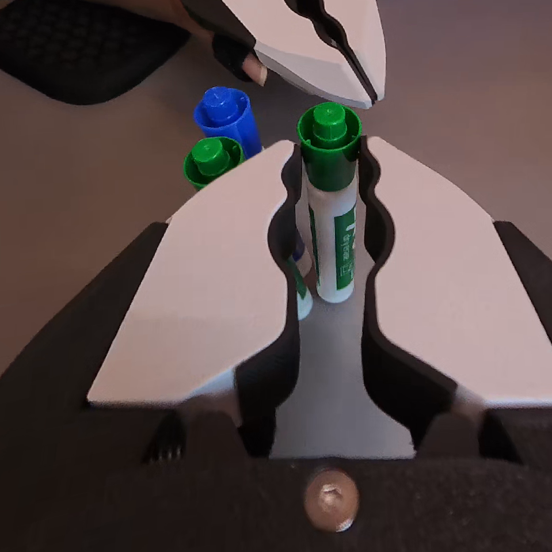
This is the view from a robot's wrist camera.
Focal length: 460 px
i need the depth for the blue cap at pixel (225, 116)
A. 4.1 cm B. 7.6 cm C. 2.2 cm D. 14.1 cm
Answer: D
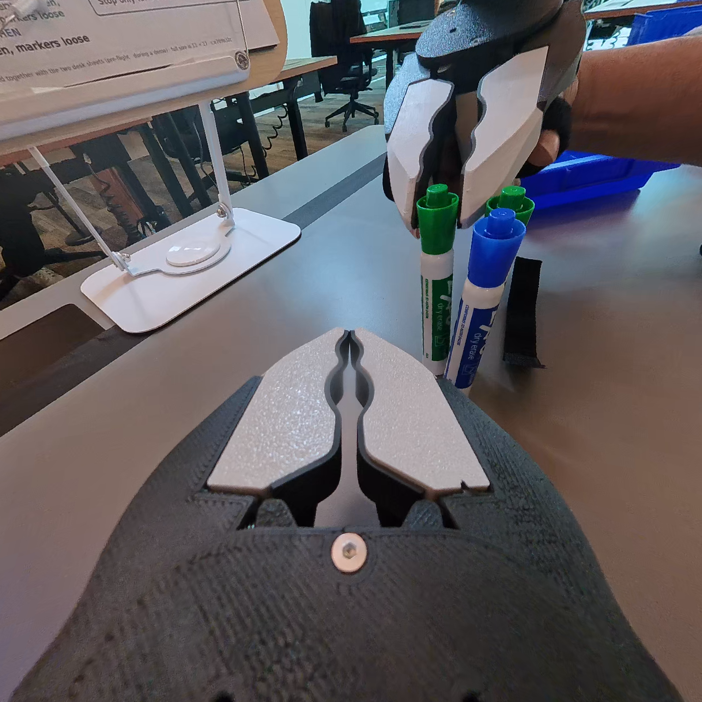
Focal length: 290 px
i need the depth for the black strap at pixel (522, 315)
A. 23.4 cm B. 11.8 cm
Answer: A
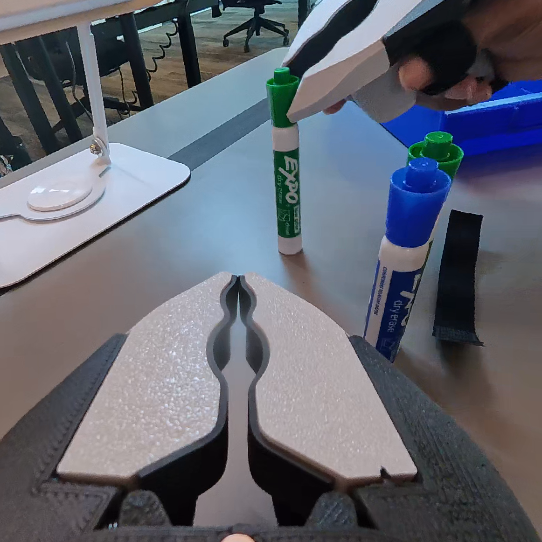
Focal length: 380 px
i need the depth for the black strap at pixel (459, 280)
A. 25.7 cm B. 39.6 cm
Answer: A
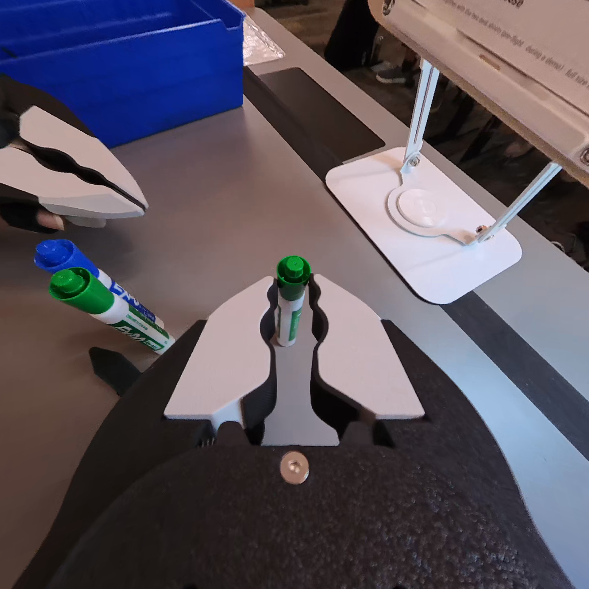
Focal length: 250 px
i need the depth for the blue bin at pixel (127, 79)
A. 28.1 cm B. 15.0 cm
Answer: A
